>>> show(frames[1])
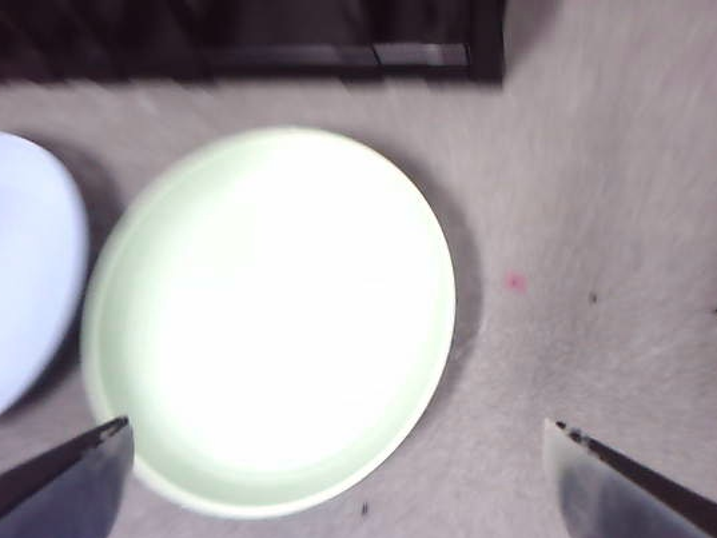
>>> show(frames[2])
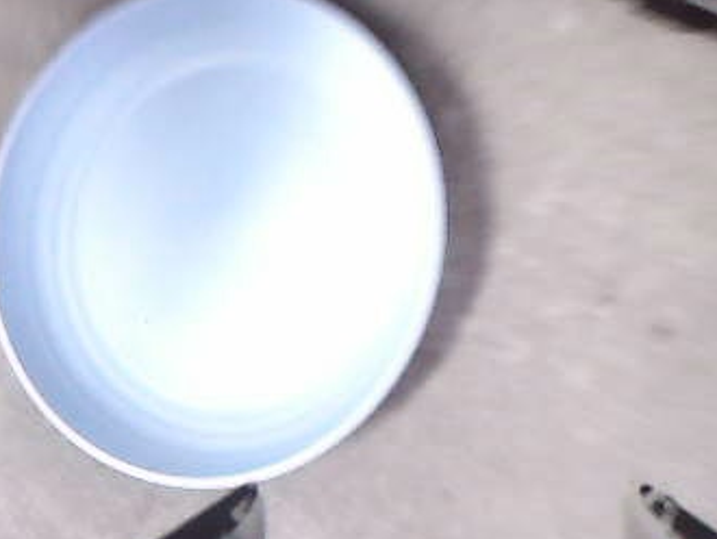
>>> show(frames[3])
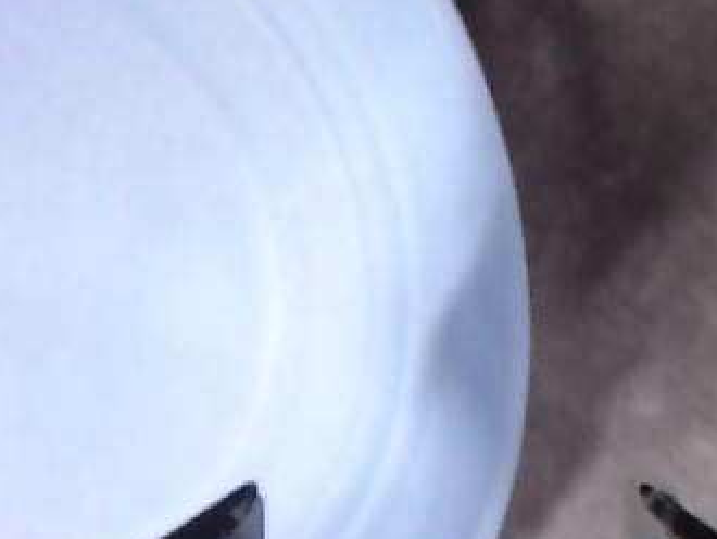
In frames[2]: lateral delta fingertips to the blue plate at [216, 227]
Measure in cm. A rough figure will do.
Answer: Left 10 cm.
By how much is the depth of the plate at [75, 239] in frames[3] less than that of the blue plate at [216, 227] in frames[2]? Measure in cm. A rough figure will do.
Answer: 24 cm.
